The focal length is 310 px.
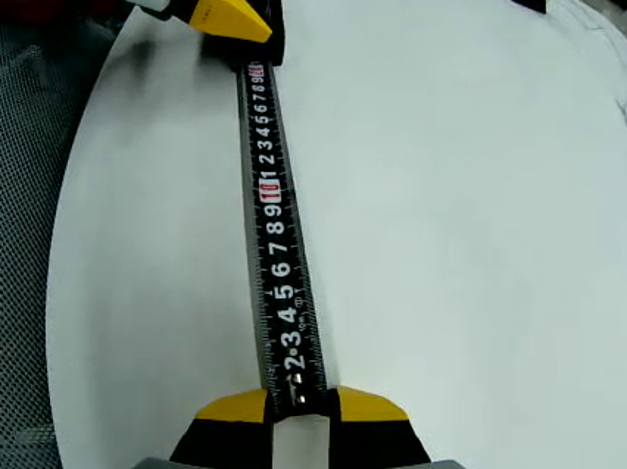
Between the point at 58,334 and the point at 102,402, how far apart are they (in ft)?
0.156

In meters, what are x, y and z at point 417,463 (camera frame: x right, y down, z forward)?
(0.027, 0.058, 0.060)

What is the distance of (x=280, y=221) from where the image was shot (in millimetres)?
131

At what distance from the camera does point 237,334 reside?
13.1 cm

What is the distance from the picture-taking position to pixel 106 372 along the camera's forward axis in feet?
0.396

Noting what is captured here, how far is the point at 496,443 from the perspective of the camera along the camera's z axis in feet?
0.367

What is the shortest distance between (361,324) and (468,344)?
0.181ft

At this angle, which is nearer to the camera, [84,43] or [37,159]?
[37,159]

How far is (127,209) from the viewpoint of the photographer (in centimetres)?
15.1

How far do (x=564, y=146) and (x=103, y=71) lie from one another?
38.5 centimetres

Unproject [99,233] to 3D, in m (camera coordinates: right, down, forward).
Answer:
(-0.120, -0.001, 0.146)

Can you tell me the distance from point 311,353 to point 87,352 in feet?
0.390

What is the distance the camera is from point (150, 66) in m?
0.194

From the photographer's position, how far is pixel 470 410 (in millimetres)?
119

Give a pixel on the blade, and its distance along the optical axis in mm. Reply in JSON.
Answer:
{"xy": [270, 215], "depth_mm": 132}

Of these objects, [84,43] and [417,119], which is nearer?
[417,119]

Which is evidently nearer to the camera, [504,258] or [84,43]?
[504,258]

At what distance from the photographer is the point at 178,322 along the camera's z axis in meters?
0.132
